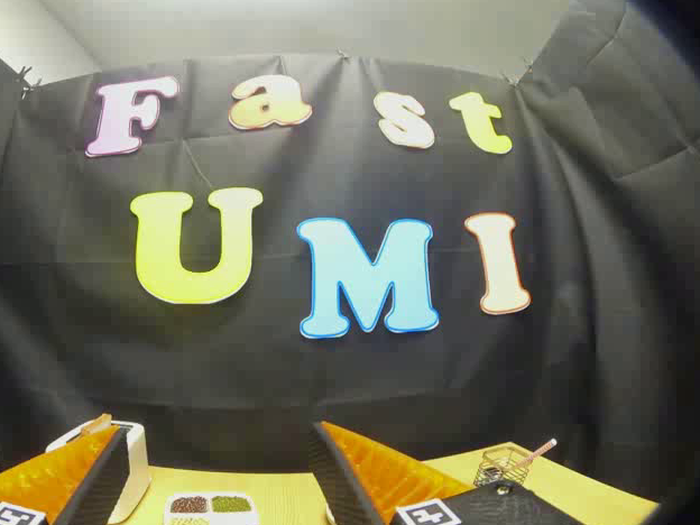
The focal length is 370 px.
Depth estimate for the small white divided dish located at (211, 515), please.
Answer: 42.0 cm
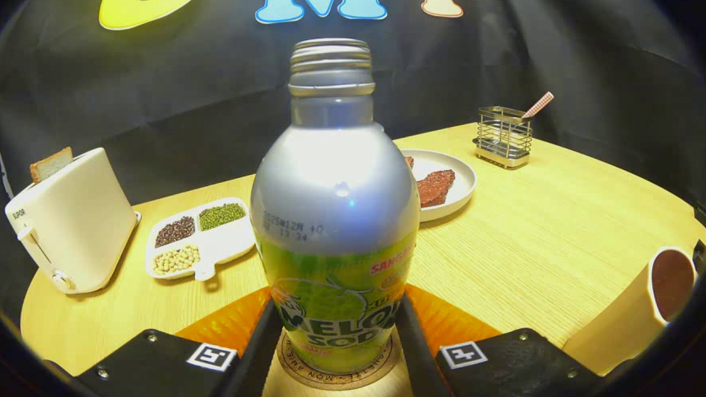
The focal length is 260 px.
Depth estimate for the table located at (541, 239), please.
Answer: 22.7 cm
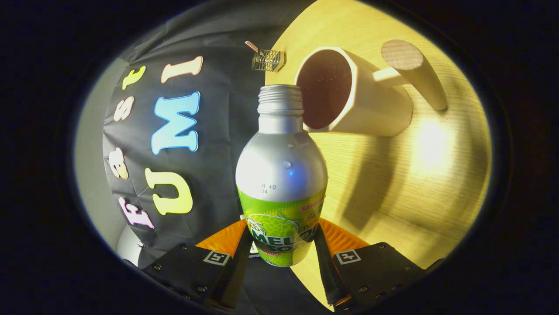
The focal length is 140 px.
Depth estimate for the bottle located at (281, 175), please.
Answer: 7.4 cm
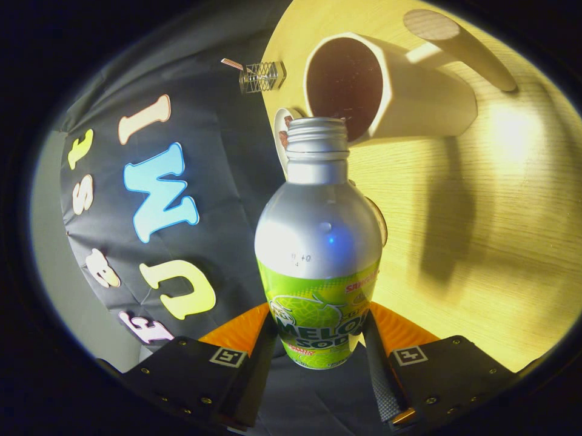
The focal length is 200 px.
Depth estimate for the silver bottle located at (317, 241), please.
Answer: 7.3 cm
